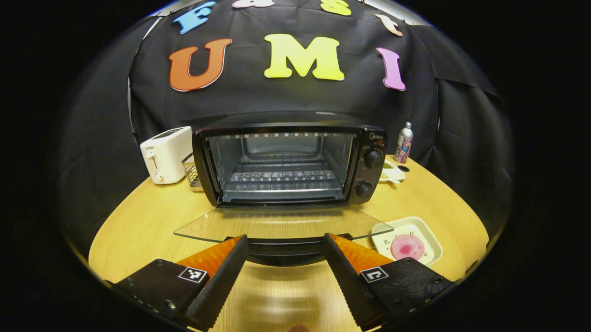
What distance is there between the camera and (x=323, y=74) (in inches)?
20.58

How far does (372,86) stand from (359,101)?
117 millimetres

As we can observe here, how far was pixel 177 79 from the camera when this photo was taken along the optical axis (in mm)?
422

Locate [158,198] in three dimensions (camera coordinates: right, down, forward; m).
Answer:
(-0.378, 0.098, 0.301)

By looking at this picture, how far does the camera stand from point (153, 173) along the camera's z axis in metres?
0.324

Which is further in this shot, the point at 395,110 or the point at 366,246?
the point at 395,110

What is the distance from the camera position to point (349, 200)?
0.937ft

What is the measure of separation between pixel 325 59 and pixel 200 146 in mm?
600

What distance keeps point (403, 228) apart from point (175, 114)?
2.853ft

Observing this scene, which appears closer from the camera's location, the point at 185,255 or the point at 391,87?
the point at 185,255

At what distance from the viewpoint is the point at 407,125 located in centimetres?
46.2

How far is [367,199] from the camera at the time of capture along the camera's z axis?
0.942 feet

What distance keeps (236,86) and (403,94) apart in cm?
78.1

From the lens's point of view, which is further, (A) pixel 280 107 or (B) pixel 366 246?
(A) pixel 280 107

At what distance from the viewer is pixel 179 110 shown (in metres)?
0.488

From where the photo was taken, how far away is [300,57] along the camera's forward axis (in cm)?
47.8

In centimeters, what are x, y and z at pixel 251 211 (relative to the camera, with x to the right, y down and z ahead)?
(-8.9, 10.6, 30.2)
